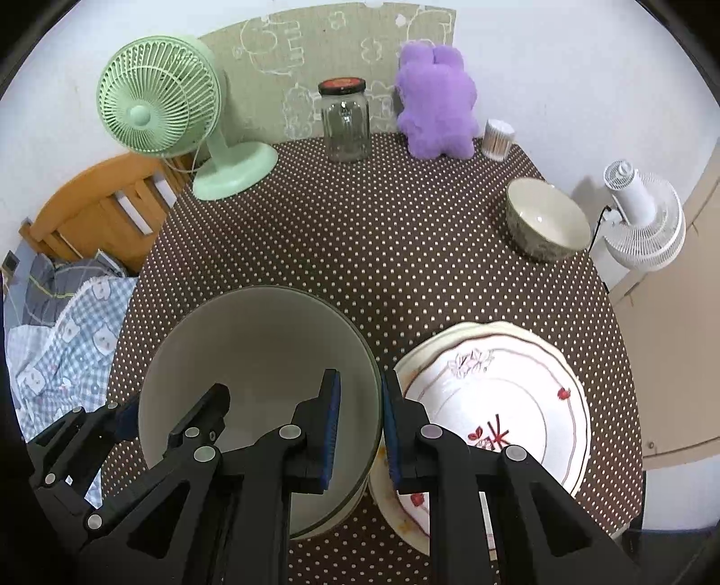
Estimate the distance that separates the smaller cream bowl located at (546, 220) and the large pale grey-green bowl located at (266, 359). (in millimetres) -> Looks like 376 mm.
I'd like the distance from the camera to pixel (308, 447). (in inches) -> Depth: 2.9 in.
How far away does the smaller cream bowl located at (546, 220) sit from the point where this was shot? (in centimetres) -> The depth is 30.2 cm.
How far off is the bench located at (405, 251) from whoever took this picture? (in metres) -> 0.321 m or so.
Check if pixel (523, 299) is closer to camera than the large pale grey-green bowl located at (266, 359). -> No.
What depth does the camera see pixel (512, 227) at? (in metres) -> That's 0.282 m.
